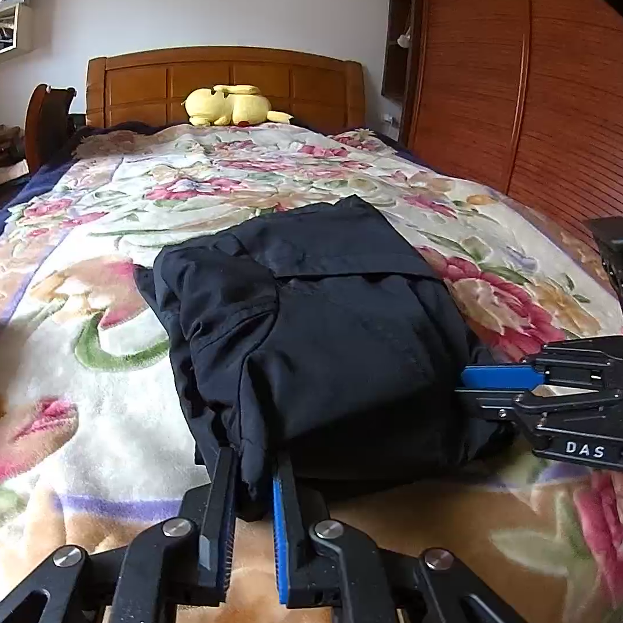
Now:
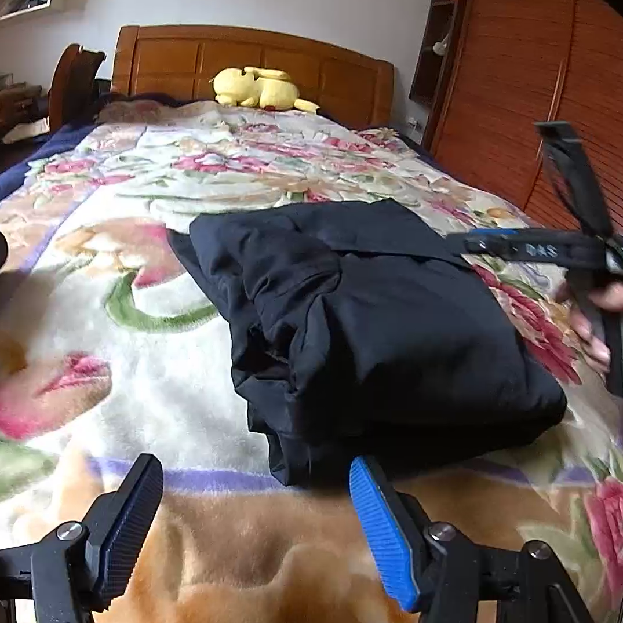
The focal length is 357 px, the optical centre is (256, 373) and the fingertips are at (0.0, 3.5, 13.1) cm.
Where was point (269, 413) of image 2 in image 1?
[204, 449]
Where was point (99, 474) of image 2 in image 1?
[60, 509]
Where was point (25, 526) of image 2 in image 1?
[1, 557]
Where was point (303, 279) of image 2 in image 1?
[235, 324]
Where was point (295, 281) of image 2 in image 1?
[227, 327]
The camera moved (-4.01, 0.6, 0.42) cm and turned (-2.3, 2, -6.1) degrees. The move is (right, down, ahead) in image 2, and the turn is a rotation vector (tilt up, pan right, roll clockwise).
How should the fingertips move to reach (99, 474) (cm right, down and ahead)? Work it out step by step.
Match in image 1: (60, 509)
Lens distortion: too large to triangulate
Estimated depth ~ 14.9 cm
Right of the camera ~ -7.3 cm
Down from the camera ~ 4.7 cm
From the fingertips = (right, down, depth) - fingertips = (-7.3, 4.7, 14.9) - (0.0, 3.5, 13.1) = (-7.3, 1.2, 1.8) cm
Would closing now pinch that exact spot? no
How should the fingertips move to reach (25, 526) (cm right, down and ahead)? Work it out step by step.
Match in image 1: (1, 557)
Lens distortion: too large to triangulate
Estimated depth ~ 12.1 cm
Right of the camera ~ -10.1 cm
Down from the camera ~ 6.7 cm
From the fingertips = (right, down, depth) - fingertips = (-10.1, 6.7, 12.1) - (0.0, 3.5, 13.1) = (-10.1, 3.2, -1.0) cm
Would closing now pinch that exact spot? no
